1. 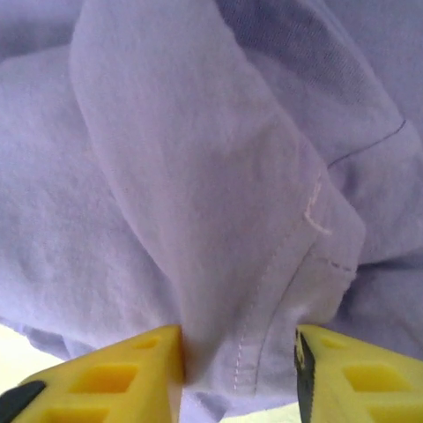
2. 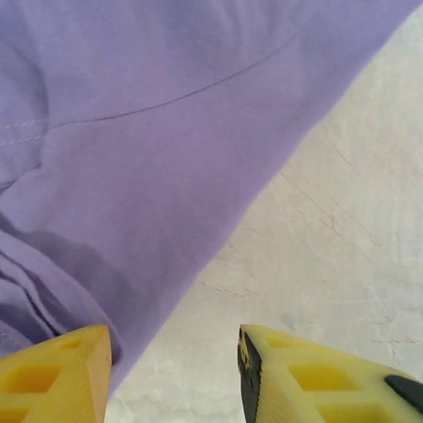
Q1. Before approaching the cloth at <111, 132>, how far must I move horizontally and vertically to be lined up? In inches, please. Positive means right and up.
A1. -1.0, +1.5

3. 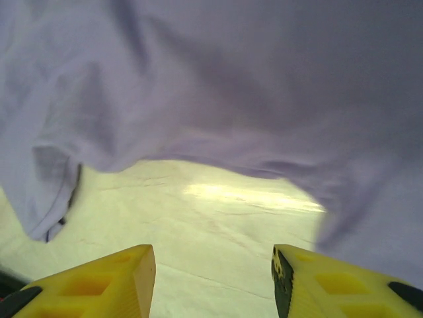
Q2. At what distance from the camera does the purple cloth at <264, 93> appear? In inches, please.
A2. 5.7

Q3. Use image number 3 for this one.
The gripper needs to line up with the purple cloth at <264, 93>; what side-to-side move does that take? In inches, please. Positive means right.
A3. +1.2

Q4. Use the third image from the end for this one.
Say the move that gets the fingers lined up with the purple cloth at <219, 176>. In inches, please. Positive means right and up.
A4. -0.2, +1.8

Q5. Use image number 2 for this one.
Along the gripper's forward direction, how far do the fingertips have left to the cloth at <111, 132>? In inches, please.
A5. 3.1

